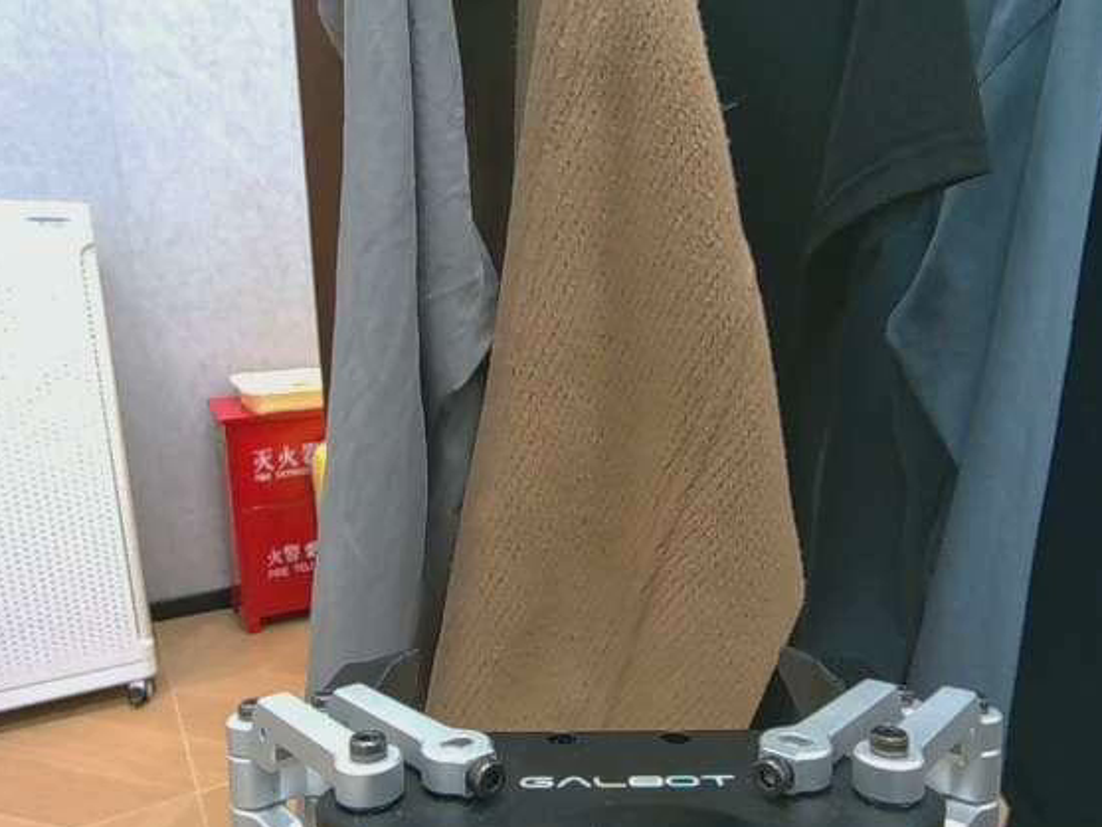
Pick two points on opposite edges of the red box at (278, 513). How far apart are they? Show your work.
Real size: about 52.6 cm
Opposite edges: (267, 414), (291, 613)
Size in the image = sqrt((291 - 267)^2 + (613 - 414)^2) = 200 px
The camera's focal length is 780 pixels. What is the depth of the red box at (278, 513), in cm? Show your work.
Distance from the camera = focal length * real size / size in the image = 780 * 52.6 / 200 = 205.1 cm
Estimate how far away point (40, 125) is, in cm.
166.7
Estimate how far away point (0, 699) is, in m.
1.537
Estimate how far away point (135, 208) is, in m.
1.799
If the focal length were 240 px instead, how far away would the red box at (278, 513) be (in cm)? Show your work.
Distance from the camera = focal length * real size / size in the image = 240 * 52.6 / 200 = 63.1 cm
